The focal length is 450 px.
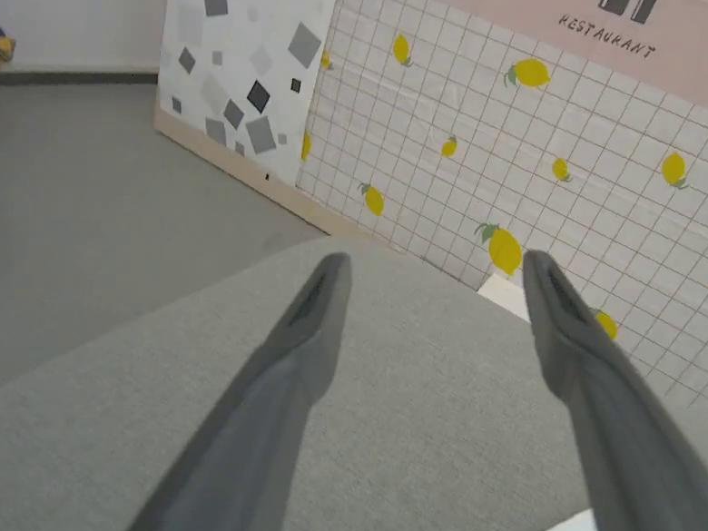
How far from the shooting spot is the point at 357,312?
402mm

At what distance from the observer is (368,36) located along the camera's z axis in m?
0.94

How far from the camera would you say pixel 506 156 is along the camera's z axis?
863 millimetres

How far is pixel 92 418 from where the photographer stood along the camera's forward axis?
273mm

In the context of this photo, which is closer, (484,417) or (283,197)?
(484,417)

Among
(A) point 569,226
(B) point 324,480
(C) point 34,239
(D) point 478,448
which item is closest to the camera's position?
(B) point 324,480

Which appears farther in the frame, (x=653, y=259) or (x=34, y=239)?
(x=34, y=239)

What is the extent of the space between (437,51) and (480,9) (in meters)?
0.11

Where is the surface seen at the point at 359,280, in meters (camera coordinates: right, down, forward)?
(0.007, 0.014, 0.449)

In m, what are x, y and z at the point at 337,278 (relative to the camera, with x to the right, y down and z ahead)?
(-0.004, 0.003, 0.109)

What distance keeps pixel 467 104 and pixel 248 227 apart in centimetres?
61.1

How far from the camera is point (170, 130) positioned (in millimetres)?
1406

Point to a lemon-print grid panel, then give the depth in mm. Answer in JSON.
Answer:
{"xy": [612, 197], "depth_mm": 776}

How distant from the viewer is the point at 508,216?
0.90m

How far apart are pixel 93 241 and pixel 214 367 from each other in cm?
79.5

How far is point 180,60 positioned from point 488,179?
0.93 m

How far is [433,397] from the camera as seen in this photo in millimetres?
330

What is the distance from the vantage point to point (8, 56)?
101.5cm
